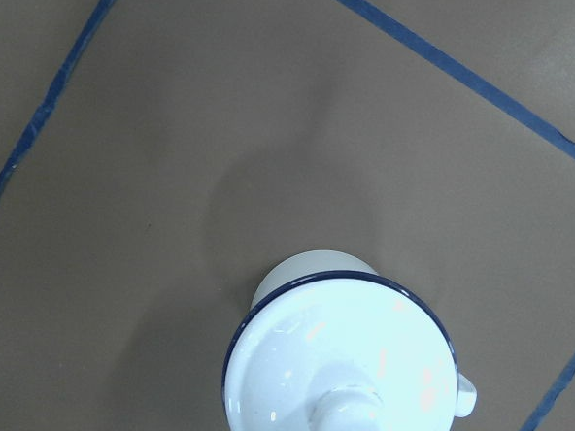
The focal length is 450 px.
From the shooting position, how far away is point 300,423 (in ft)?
0.625

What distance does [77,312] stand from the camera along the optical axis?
306mm

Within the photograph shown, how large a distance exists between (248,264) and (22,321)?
15.9cm

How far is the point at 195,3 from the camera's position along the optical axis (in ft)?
0.967

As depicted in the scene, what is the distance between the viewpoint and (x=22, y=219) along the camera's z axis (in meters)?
0.302

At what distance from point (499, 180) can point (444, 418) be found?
0.559ft

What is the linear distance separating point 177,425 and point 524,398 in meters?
0.242

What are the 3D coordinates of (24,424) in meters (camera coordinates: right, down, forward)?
(-0.183, 0.146, 0.311)

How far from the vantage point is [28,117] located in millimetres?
297

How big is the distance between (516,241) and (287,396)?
0.664ft

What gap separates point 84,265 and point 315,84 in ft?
0.648

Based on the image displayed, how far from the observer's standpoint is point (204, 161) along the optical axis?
0.301m

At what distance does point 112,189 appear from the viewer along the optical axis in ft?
0.989

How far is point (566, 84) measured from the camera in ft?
0.988

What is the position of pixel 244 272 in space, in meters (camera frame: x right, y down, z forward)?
(-0.029, 0.039, 0.307)

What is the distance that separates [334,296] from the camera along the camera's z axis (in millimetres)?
194

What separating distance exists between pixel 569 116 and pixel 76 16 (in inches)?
13.15

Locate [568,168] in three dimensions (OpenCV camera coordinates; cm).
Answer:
(19.0, -3.2, 30.5)
